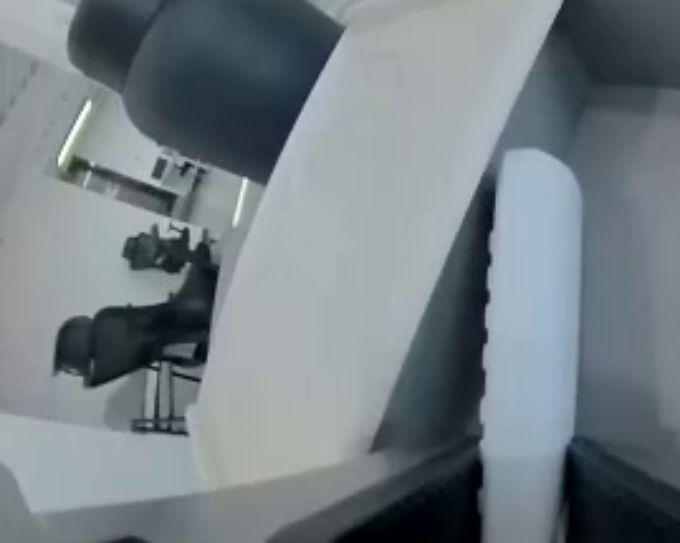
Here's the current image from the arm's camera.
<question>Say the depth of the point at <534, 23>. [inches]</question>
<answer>3.6</answer>
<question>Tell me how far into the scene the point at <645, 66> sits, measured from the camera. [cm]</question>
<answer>9.8</answer>
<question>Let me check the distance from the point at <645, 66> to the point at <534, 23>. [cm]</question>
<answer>5.5</answer>
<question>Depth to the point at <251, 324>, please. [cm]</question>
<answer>19.0</answer>
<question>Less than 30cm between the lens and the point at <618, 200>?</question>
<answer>yes</answer>
